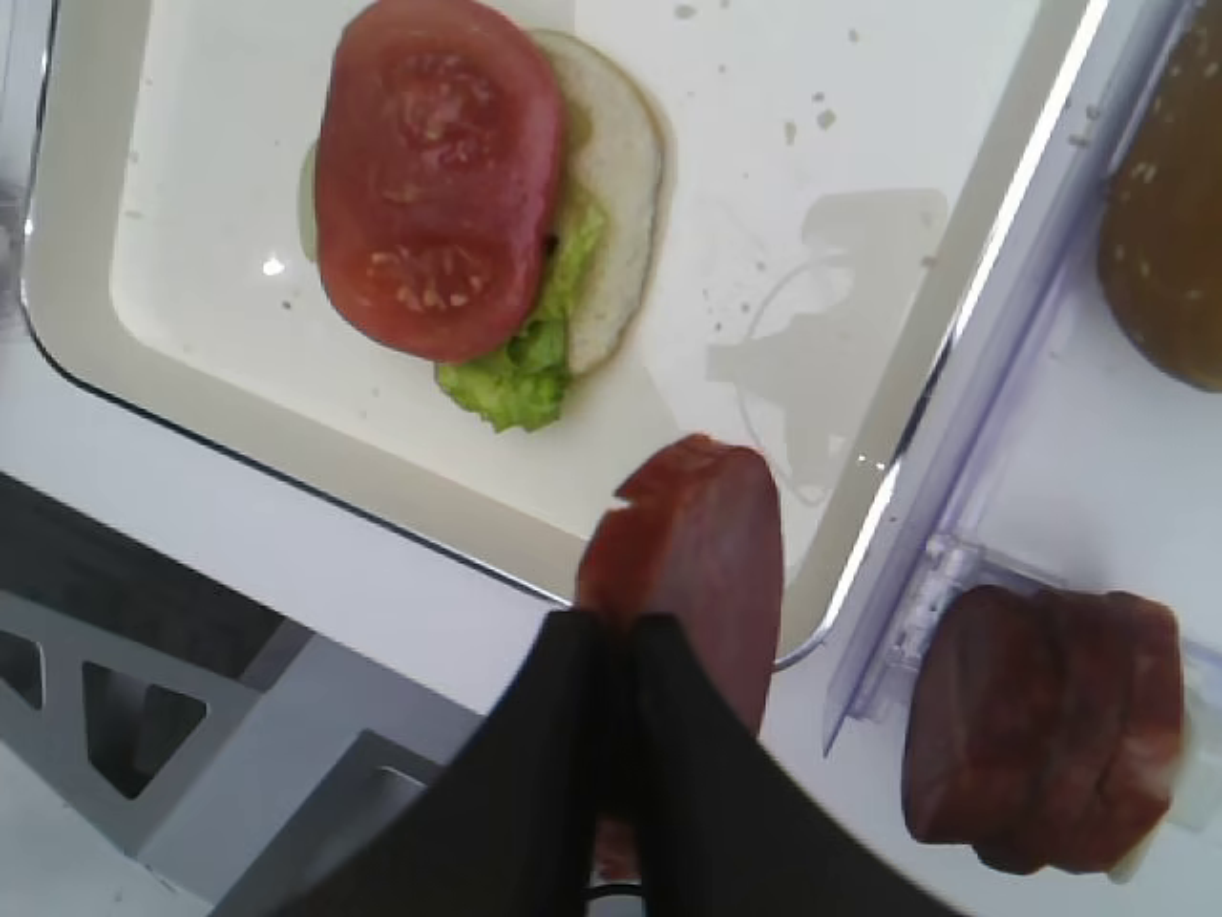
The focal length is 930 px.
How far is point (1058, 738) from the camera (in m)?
0.19
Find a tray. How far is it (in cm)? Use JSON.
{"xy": [821, 249], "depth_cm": 23.4}
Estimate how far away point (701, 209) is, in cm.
24.0
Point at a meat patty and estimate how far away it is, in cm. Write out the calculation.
Location: (990, 682)
Endpoints: (960, 841), (1009, 593)
Apparent size = sqrt((1009 - 960)**2 + (841 - 593)**2) = 253 px
Physical size ~ 5.4 cm
Distance from the camera = focal length * physical size / apparent size = 930 * 5.4 / 253 = 19.8 cm
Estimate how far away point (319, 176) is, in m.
0.24
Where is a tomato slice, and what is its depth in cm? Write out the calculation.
Location: (443, 119)
Endpoints: (318, 158), (556, 197)
Apparent size = sqrt((556 - 318)**2 + (197 - 158)**2) = 241 px
Physical size ~ 6.2 cm
Distance from the camera = focal length * physical size / apparent size = 930 * 6.2 / 241 = 23.9 cm
